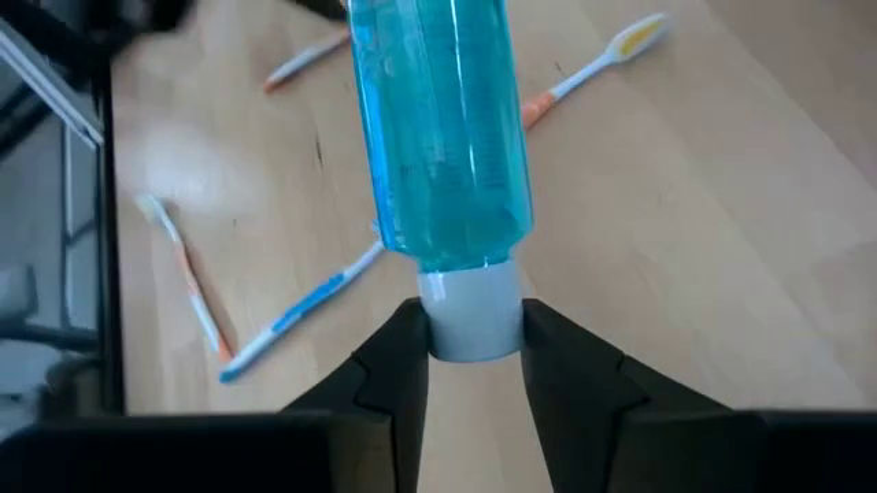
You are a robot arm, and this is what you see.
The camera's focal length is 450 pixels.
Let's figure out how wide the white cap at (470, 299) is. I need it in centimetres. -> Something like 2.0 cm.
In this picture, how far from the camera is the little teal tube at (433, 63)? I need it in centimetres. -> Around 8.6 cm.
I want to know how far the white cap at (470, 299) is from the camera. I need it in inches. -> It's about 3.5 in away.
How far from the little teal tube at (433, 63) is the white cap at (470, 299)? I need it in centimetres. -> The distance is about 4.7 cm.
